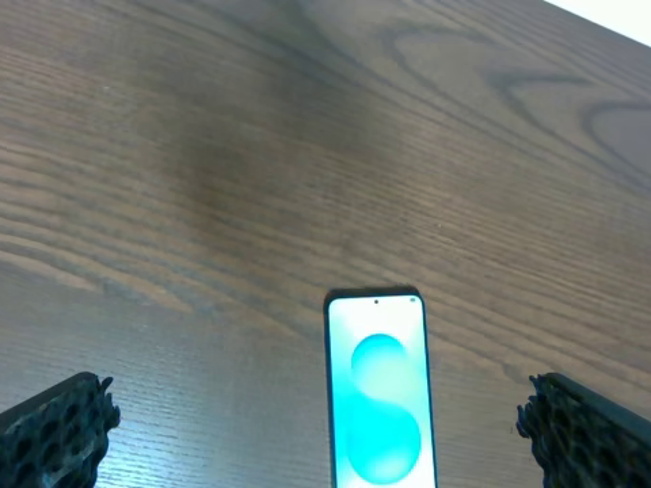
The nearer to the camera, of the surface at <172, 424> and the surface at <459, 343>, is the surface at <172, 424>.
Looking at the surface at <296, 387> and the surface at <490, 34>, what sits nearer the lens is the surface at <296, 387>.
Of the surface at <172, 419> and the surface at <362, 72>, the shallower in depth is the surface at <172, 419>.
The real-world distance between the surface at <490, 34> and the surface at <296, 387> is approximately 34.5 centimetres.
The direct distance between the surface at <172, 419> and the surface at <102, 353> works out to 6.2 centimetres.
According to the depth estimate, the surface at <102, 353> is 27.4 centimetres from the camera.
